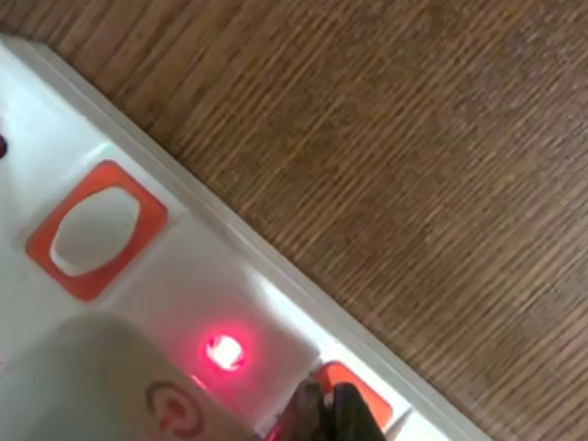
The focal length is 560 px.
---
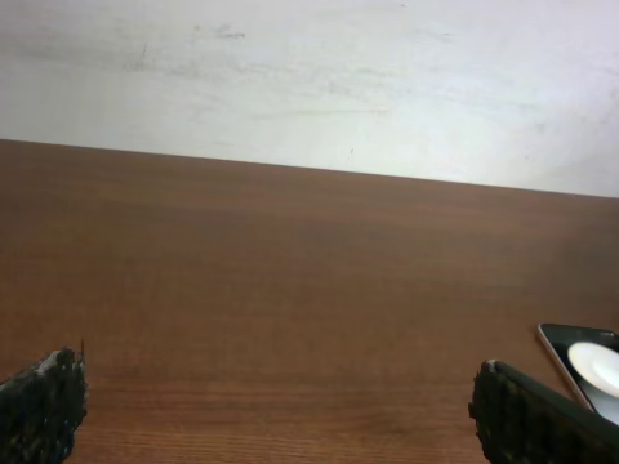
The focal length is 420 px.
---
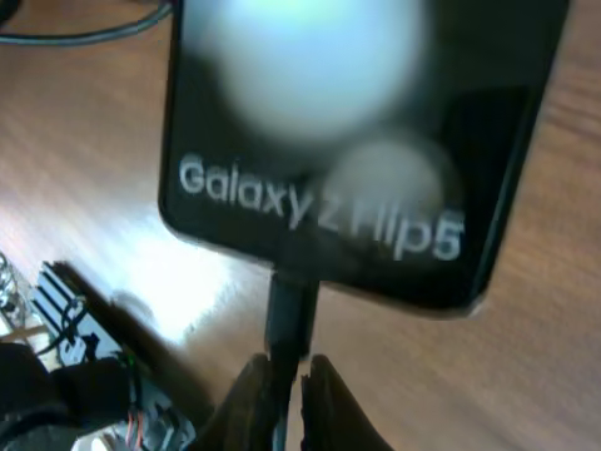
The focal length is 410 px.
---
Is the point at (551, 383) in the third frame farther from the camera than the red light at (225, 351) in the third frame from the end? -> Yep
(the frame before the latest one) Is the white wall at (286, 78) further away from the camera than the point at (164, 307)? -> Yep
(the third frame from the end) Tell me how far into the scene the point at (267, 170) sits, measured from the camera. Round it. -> 11 centimetres
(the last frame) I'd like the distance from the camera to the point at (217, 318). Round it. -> 37 centimetres
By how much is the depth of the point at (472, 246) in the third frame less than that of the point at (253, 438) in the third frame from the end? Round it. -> 3 centimetres
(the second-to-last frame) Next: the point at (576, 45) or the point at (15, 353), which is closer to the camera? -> The point at (15, 353)
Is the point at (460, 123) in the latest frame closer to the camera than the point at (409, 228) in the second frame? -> Yep
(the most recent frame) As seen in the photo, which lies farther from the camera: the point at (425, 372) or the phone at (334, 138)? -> The point at (425, 372)
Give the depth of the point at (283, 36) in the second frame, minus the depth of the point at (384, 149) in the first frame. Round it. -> 43 centimetres
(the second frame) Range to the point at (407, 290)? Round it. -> 41 centimetres
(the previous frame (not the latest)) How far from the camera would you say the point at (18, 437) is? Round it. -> 7 centimetres
